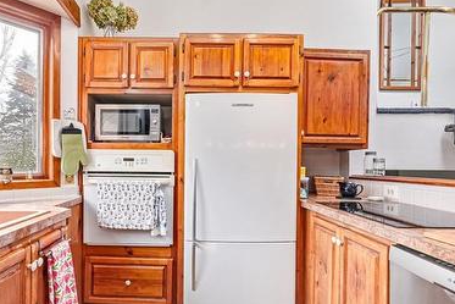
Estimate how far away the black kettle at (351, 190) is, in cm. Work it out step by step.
Endpoints: (339, 189), (364, 189)
Actual span ~ 17.6 cm
Span in the image = 364 - 339 = 25 px
Focal length ~ 300 px
Depth = focal length * actual span / span in the image = 300 * 17.6 / 25 = 211.2 cm
